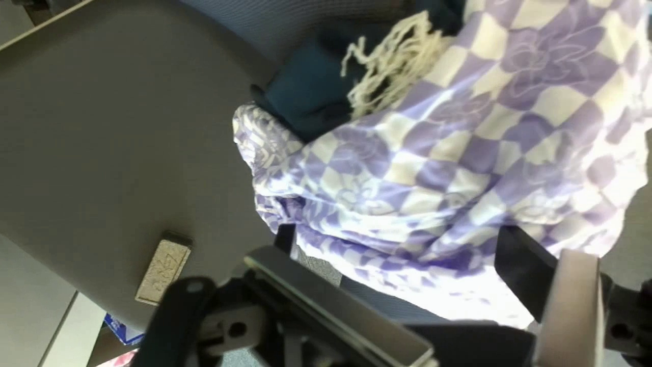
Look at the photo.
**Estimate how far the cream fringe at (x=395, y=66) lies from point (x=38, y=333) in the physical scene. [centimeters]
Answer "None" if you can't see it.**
roughly 81.8 cm

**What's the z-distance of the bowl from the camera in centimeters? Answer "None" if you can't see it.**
None

